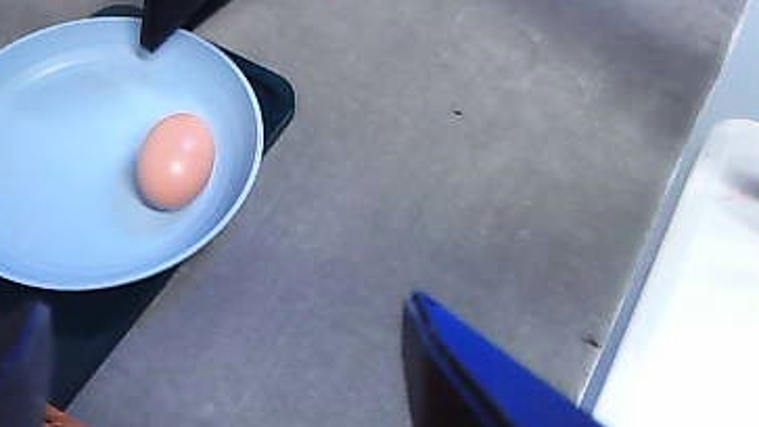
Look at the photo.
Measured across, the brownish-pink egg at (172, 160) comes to 44 mm.
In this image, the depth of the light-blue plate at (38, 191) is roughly 580 mm.
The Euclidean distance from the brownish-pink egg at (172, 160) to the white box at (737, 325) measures 322 mm.
